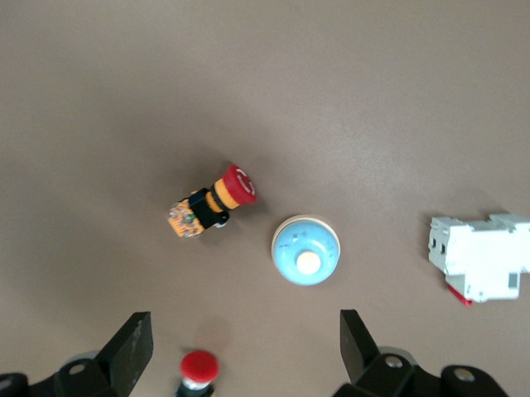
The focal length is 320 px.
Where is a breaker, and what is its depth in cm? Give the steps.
Position in the image: (480, 267)
Edges: (478, 220), (482, 302)
Size in pixels = √((482 - 478)² + (302 - 220)²) = 82 px
Real size ≈ 7.1 cm
Depth = focal length × real size / size in pixels = 320 × 7.1 / 82 = 27.7 cm
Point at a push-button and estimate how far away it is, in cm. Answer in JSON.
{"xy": [212, 205], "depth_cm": 28.1}
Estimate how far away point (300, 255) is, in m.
0.27
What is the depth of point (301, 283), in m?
0.28
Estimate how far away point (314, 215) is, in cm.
30.4
